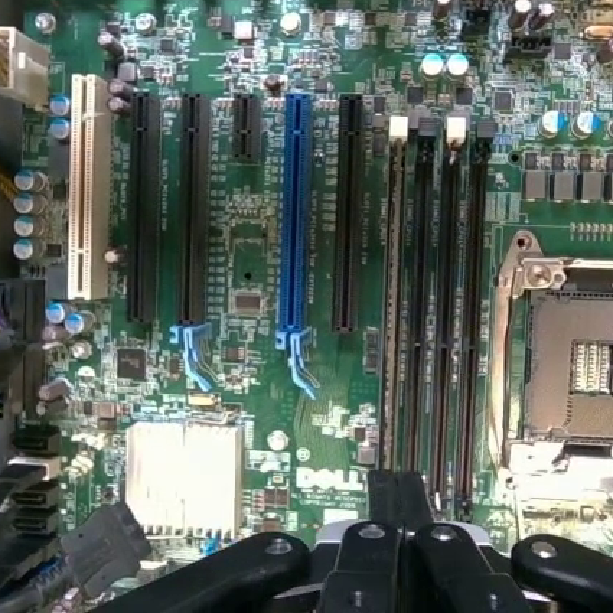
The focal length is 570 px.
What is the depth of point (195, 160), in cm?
21.8
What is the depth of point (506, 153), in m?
0.219
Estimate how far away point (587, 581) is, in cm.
8.4
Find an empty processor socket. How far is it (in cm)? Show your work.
Pixel: (597, 367)
Opposite edges: (589, 444), (599, 292)
Span in pixels = √((599 - 589)² + (444 - 292)²) = 152 px
Real span ≈ 5.9 cm
Depth = focal length · real span / span in pixels = 570 · 5.9 / 152 = 22.1 cm
